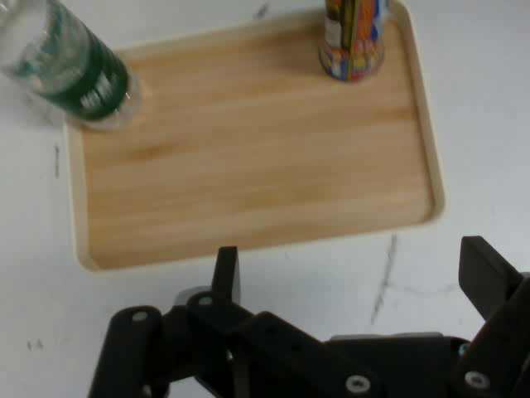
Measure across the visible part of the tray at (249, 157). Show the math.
True size ≈ 30.3 cm
Opposite edges: (69, 161), (428, 108)
Size in pixels = √((428 - 69)² + (161 - 108)²) = 363 px
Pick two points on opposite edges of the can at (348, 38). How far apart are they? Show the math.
True size ≈ 4.0 cm
Opposite edges: (325, 35), (378, 42)
Size in pixels = √((378 - 325)² + (42 - 35)²) = 53 px
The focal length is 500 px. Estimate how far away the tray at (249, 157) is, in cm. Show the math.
Depth = focal length · true size / size in pixels = 500 · 30.3 / 363 = 41.7 cm
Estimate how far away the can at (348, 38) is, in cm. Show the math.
Depth = focal length · true size / size in pixels = 500 · 4.0 / 53 = 37.7 cm
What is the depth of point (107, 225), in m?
0.429
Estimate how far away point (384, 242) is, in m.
0.393
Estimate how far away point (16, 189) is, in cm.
44.8
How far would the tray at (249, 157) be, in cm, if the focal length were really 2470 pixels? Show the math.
Depth = focal length · true size / size in pixels = 2470 · 30.3 / 363 = 206.2 cm
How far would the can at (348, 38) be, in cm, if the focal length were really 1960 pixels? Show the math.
Depth = focal length · true size / size in pixels = 1960 · 4.0 / 53 = 147.9 cm
